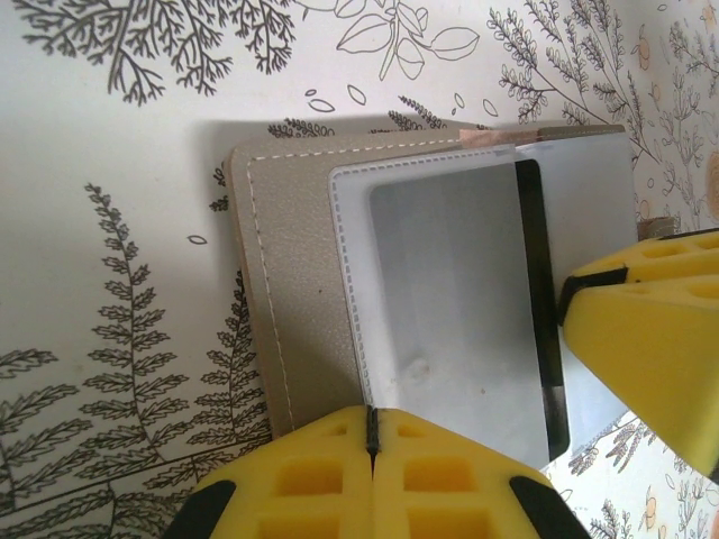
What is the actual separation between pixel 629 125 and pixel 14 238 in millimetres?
207

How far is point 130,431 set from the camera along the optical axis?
0.073 metres

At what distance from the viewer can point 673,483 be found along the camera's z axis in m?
0.209

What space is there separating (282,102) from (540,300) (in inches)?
3.54

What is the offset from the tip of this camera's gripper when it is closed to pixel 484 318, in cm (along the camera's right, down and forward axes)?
(3.0, -2.2, 2.0)

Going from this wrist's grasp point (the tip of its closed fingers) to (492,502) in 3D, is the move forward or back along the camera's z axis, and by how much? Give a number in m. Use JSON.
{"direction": "back", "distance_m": 0.037}

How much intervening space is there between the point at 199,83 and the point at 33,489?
0.071 metres

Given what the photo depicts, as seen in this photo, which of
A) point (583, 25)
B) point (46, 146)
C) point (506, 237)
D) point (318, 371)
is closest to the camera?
point (46, 146)

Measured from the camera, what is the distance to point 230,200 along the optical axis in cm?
8.1

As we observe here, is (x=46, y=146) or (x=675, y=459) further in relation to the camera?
(x=675, y=459)

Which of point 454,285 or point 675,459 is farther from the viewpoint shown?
point 675,459

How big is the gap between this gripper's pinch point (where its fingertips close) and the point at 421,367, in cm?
1.9

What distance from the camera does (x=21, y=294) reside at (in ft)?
0.212

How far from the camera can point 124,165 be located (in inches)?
2.85

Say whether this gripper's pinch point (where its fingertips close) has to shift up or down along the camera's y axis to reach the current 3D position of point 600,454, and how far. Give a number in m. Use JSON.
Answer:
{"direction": "down", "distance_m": 0.036}

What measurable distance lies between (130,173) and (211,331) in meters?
0.031

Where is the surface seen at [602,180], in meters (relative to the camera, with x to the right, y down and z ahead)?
(0.085, -0.032, 0.155)

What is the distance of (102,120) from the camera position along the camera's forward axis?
0.231 feet

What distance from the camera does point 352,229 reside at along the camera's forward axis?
93mm

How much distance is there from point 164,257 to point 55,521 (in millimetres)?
44

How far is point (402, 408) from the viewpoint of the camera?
100 millimetres

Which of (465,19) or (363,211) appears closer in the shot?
(363,211)

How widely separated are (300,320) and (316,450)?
0.084 ft

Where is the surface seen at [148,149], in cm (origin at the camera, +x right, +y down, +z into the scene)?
(-3.7, -2.1, 7.5)

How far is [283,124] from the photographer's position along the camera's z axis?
89 mm

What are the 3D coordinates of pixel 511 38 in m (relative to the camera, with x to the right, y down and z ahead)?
(0.045, -0.071, 0.133)

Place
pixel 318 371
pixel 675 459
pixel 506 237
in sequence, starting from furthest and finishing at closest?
pixel 675 459 → pixel 506 237 → pixel 318 371
